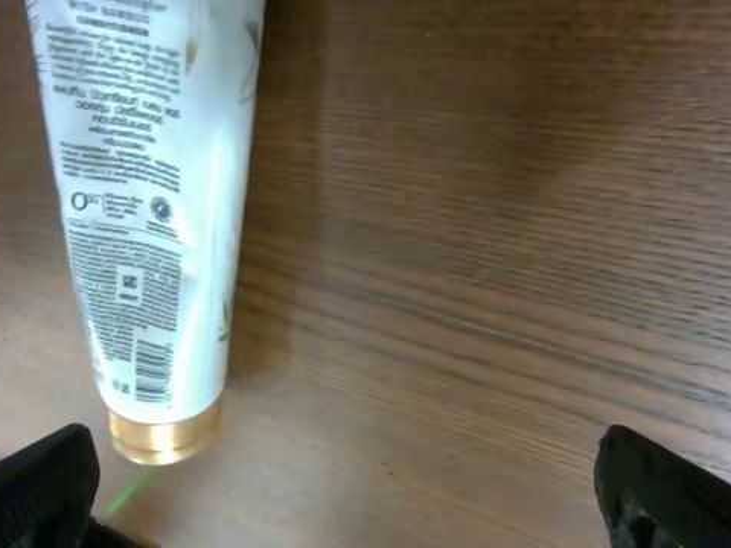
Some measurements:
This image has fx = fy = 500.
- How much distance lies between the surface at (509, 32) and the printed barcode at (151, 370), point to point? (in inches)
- around 5.9 in
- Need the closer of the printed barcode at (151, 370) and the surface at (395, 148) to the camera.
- the surface at (395, 148)
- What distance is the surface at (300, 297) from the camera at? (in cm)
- around 17.9 cm
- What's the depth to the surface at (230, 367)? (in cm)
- around 21.9 cm
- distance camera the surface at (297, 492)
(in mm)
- around 249 mm
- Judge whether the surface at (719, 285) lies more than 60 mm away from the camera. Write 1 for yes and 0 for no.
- 1
